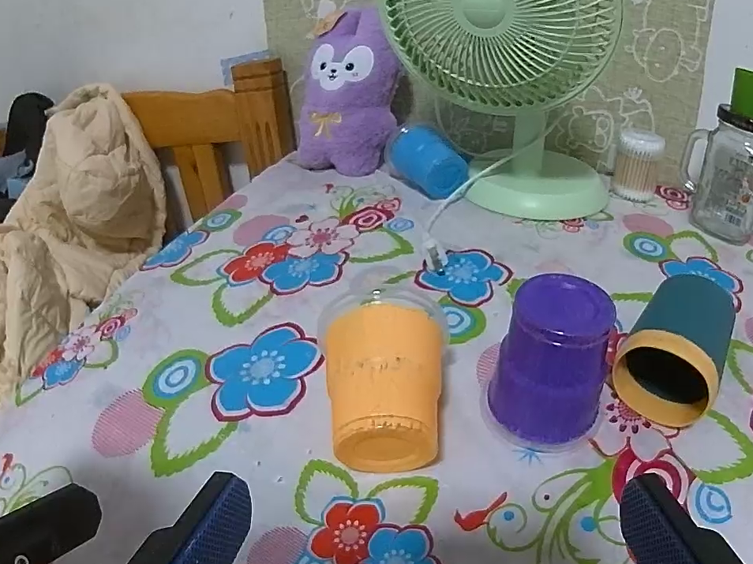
In this photo, which edge of the beige coat faces toward the orange cup @ column 383, row 385: left or right? Answer: right
After the beige coat and the blue cup @ column 431, row 160 trade places, the beige coat ends up on which side of where it started in the image, right or left? Answer: right
If the green desk fan were pushed sideways until it fit snugly against the purple plush toy, which way would it travel in the photo, right or left? Answer: left
If this photo were rotated 90 degrees clockwise, would the cotton swab jar end up above or below the green desk fan? Answer: below
Does `assert z(the purple cup @ column 553, row 361) >= z(the beige coat)` pass, with z the distance along the camera's optical axis? Answer: no
Always grabbing the rightmost remaining item in view, which of the cotton swab jar or the orange cup @ column 383, row 385 gets picked second? Answer: the orange cup
